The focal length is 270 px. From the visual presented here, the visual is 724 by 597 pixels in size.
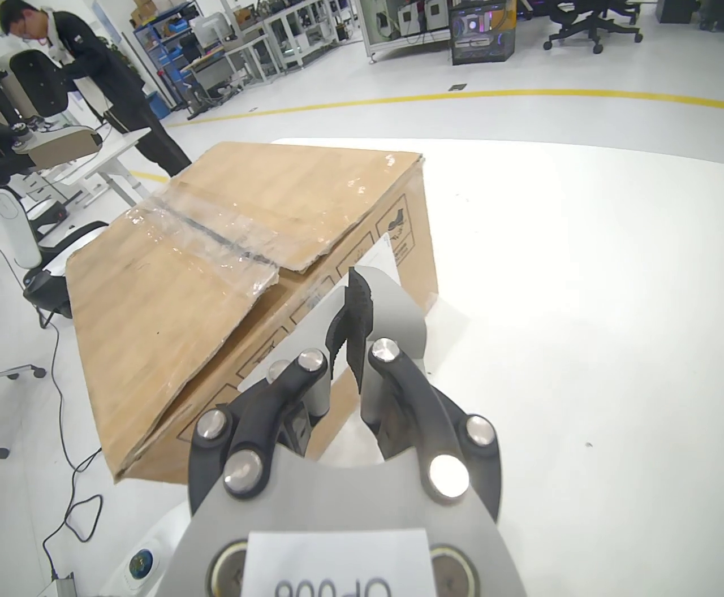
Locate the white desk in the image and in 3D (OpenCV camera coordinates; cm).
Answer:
[567, 255], at (22.6, -3.5, 27.7)

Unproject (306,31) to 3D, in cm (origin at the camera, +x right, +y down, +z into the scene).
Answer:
(-70.2, -391.5, 393.1)

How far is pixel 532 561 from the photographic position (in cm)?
15.8

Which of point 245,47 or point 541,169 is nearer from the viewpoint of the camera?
point 541,169

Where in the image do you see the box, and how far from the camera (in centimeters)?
(159, 299), 17.0 centimeters

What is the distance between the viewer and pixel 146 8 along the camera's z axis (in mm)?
3782

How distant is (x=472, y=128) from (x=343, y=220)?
6.045 ft

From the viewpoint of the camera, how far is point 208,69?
4.048m

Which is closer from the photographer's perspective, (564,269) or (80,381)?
(564,269)

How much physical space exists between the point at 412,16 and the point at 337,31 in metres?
2.227

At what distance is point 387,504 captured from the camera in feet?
0.174

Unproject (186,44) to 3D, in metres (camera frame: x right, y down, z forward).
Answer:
(-2.739, -4.018, 4.180)

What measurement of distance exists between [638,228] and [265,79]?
16.658ft

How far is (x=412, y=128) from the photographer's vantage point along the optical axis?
5.923ft

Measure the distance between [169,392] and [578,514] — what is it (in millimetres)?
261

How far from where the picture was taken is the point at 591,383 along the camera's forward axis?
205mm

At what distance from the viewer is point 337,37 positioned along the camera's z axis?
4.039 meters

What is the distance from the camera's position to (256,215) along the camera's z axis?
0.651 feet

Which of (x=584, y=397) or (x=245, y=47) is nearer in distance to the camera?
(x=584, y=397)
